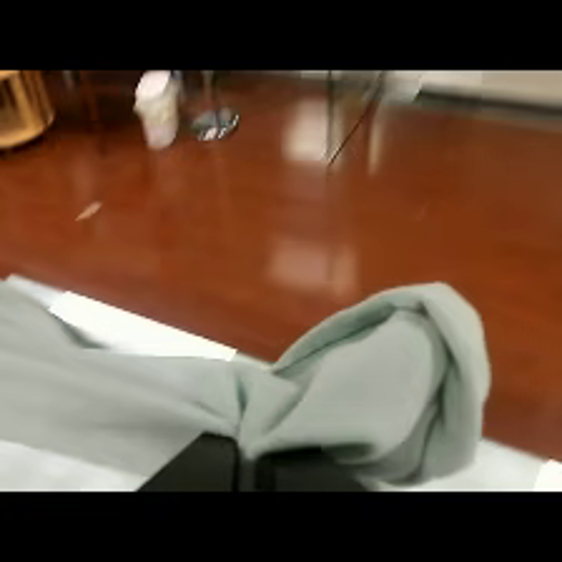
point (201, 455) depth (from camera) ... 6in.
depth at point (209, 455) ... 6in.
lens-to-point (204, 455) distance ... 6in.
